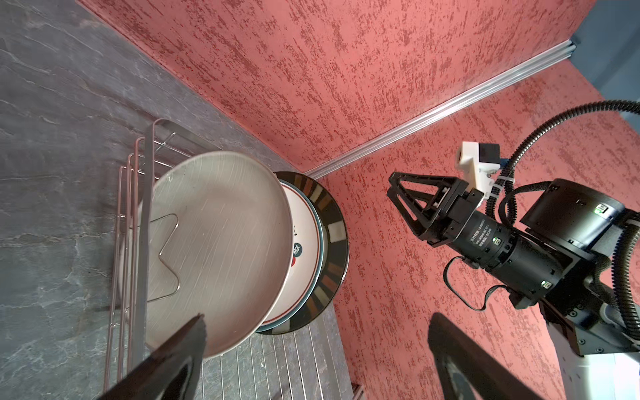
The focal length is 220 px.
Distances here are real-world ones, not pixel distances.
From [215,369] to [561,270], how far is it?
44.2cm

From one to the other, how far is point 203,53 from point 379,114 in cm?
53.7

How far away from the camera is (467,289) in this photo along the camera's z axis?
0.673 metres

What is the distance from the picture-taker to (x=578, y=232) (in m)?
0.223

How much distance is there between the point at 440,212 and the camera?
0.864ft

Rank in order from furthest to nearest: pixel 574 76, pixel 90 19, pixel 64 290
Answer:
1. pixel 574 76
2. pixel 90 19
3. pixel 64 290

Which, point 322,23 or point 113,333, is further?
point 322,23

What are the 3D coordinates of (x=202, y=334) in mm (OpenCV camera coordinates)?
(-47, 52, 93)

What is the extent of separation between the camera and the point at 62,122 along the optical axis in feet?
0.865

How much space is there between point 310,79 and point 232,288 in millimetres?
505

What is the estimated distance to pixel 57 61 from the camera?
28.2 centimetres

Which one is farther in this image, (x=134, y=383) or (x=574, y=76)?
(x=574, y=76)

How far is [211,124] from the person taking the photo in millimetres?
506

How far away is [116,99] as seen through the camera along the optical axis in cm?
33.2

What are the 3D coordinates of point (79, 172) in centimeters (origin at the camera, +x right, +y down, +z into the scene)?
(-27.8, -2.9, 26.1)

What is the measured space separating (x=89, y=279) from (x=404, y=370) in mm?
797

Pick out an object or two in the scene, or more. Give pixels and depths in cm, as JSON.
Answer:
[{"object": "plain off-white plate", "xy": [222, 249], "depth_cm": 24.5}, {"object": "dark-rimmed striped plate", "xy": [332, 222], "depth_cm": 33.0}]

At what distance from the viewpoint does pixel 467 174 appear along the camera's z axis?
12.16 inches
